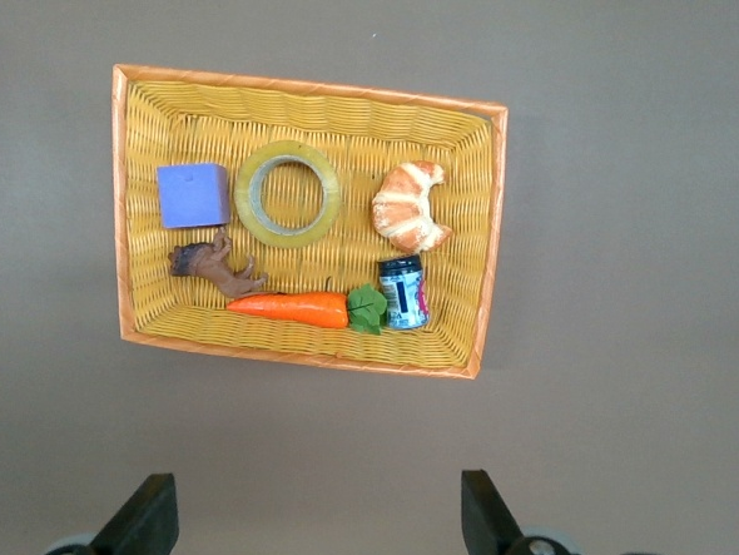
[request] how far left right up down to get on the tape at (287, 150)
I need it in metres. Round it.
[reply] left 0.05; up 0.18
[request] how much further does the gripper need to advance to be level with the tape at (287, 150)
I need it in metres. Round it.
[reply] 0.36
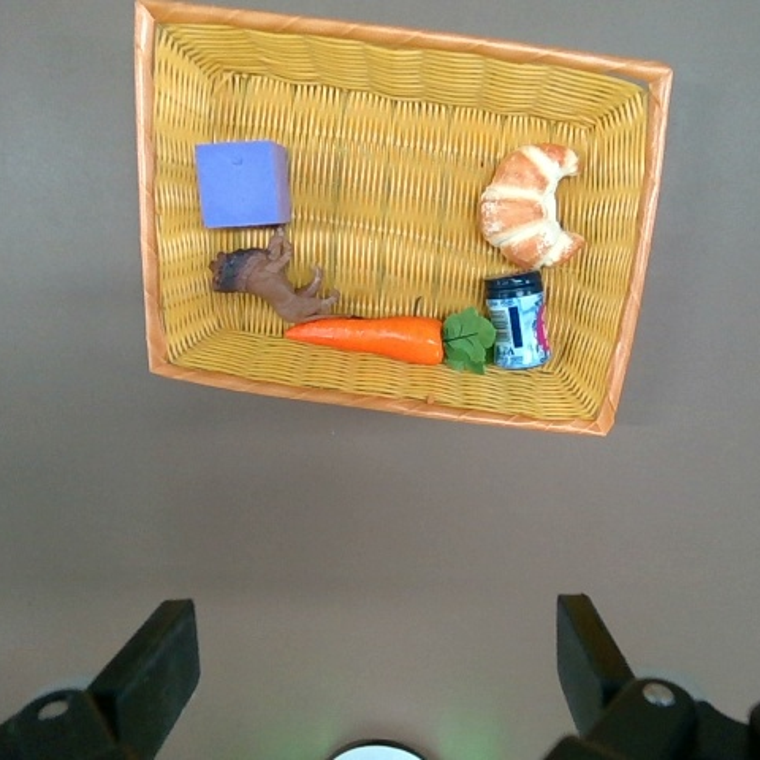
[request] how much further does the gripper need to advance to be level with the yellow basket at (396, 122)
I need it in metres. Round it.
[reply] 0.38
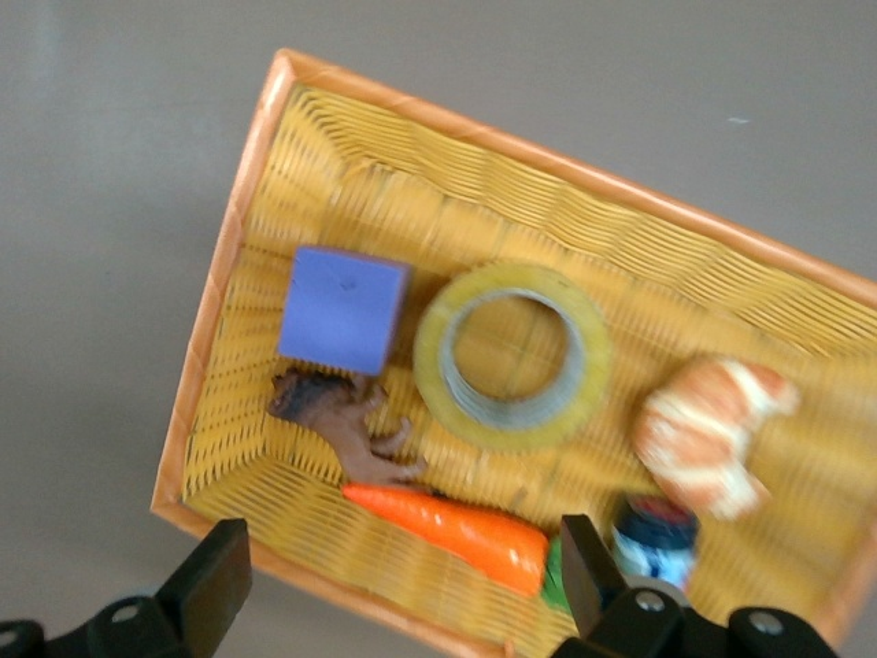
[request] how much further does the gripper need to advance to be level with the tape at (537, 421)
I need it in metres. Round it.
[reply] 0.15
